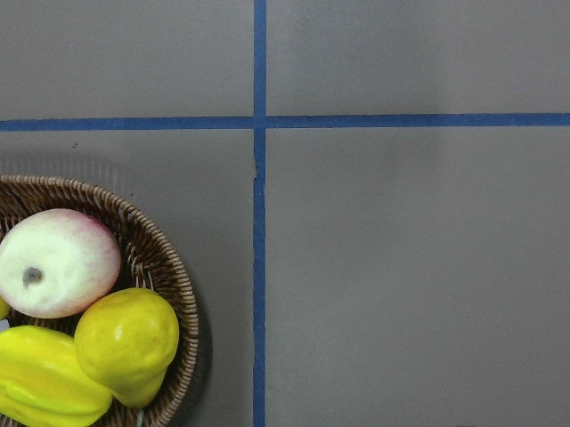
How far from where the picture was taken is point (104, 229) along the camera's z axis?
0.316 m

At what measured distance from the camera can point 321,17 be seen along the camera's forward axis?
0.334 meters

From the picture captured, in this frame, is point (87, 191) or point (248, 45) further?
point (248, 45)

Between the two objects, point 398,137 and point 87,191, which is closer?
point 87,191

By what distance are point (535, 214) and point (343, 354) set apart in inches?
7.60

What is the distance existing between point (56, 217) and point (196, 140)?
121mm

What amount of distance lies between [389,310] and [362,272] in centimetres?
3.9

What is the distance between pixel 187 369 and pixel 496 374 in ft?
0.818

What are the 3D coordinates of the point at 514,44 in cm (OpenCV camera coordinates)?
(18.0, -13.2, 32.5)

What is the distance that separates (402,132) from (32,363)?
33.0 centimetres

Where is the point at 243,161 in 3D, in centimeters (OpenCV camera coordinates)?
(-3.6, -4.2, 34.4)

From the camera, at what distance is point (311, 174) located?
34.1 cm

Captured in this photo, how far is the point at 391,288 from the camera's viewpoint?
0.341m

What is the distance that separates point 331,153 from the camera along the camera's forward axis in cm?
33.9

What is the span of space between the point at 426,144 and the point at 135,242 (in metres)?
0.250

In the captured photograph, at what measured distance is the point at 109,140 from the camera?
1.151 ft

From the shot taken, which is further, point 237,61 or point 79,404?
point 237,61

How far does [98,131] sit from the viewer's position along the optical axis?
35.1cm

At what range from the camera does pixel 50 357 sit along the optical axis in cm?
30.0

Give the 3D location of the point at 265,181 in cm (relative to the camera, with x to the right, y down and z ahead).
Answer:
(-1.7, -2.6, 34.4)

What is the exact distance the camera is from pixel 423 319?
34.0 centimetres
